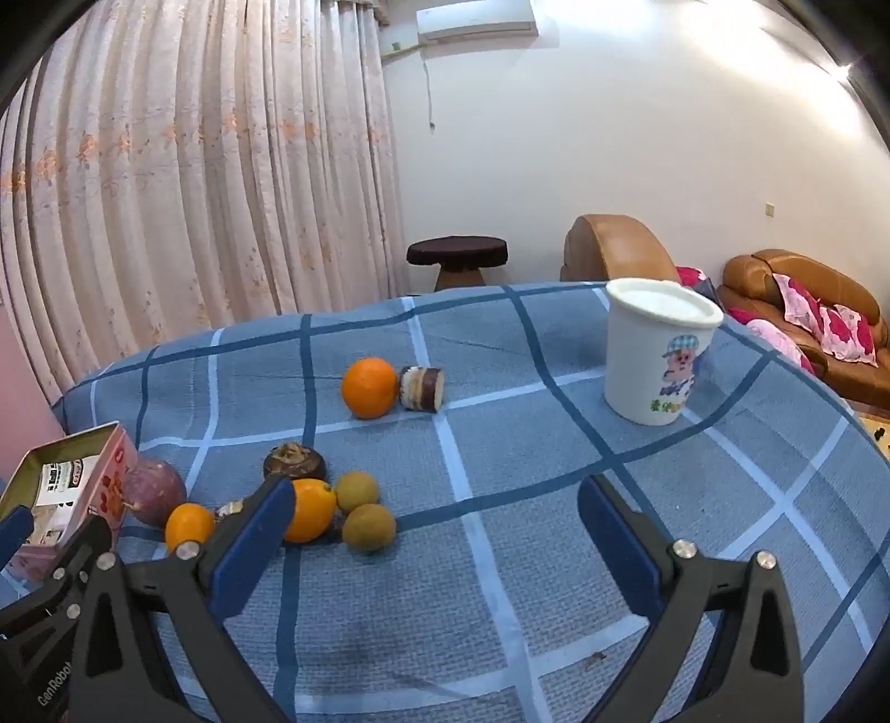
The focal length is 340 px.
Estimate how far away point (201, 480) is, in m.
0.238
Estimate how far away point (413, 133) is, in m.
1.024
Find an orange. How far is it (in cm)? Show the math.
Location: (369, 387)
Edges: (369, 357), (369, 418)
Apparent size = 418 - 357 = 61 px
True size ≈ 4.9 cm
Depth = focal length * true size / apparent size = 340 * 4.9 / 61 = 27.3 cm
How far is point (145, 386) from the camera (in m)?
0.288
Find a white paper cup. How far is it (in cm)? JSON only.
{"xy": [662, 325], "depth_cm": 17.8}
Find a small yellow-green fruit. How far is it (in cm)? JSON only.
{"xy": [369, 528], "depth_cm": 17.1}
